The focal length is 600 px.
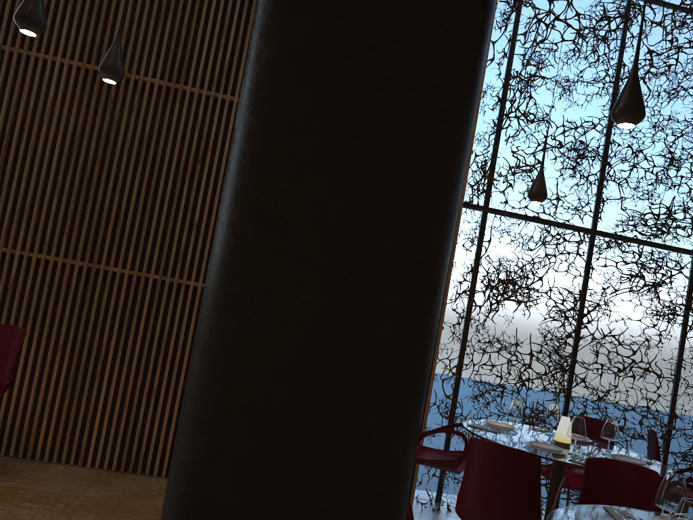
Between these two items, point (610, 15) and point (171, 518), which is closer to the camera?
point (171, 518)

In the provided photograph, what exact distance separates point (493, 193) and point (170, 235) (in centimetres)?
364

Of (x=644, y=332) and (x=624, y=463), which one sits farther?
(x=644, y=332)

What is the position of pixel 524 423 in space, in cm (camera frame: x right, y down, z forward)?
(206, 170, 692)

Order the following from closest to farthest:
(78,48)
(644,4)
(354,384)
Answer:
(354,384) < (644,4) < (78,48)

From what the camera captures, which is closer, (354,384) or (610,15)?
(354,384)

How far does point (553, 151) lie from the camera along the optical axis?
708 centimetres

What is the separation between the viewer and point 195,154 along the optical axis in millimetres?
6066

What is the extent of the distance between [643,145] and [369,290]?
7.71m

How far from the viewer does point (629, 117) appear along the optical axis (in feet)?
11.8

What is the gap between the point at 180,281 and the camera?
596cm

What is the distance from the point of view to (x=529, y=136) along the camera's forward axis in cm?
705

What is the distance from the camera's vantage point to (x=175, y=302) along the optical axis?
236 inches

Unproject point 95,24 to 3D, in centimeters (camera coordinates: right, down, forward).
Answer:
(-249, -250, 597)

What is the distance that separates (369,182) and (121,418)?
590 cm

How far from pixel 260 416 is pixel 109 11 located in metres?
6.47

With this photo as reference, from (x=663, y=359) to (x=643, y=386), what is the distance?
42 centimetres

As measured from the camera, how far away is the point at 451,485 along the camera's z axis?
6.77 m

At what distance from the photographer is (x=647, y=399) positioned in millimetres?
7158

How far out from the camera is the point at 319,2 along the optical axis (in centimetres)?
64

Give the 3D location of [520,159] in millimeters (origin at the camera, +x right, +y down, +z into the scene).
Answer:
(2040, -1365, 7021)

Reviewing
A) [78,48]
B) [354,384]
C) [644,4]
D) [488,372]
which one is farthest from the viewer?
[488,372]

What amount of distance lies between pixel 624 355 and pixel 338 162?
7.38m
